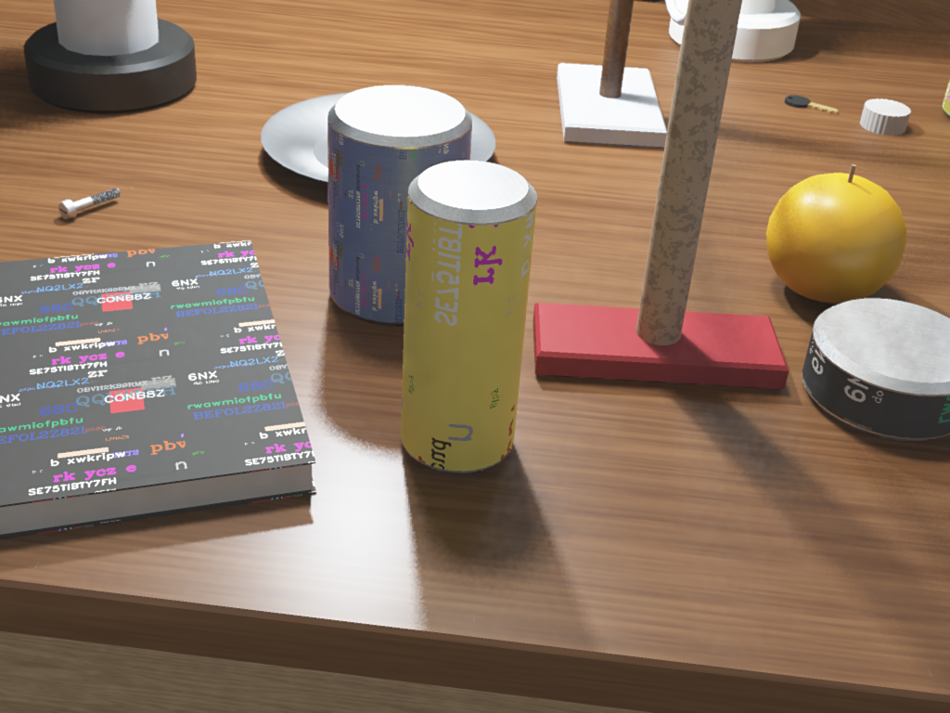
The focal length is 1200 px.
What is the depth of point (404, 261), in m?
0.617
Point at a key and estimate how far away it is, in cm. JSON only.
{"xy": [806, 103], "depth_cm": 94.4}
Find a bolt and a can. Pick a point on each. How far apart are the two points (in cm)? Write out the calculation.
Bolt: pixel (72, 208), depth ≈ 71.6 cm
Can: pixel (465, 313), depth ≈ 49.1 cm
Difference across the image ≈ 24.7 cm
Depth difference = 71.6 - 49.1 = 22.5 cm
Distance = √(difference across the image² + depth difference²) = √(24.7² + 22.5²) = 33.4 cm
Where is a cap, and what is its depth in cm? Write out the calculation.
Location: (885, 117)
Opposite edges: (862, 111), (906, 122)
Apparent size = √((906 - 862)² + (122 - 111)²) = 45 px
Physical size ≈ 3.3 cm
Distance = focal length × physical size / apparent size = 1200 × 3.3 / 45 = 88.0 cm
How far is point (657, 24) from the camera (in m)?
1.094
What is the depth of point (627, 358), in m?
0.606
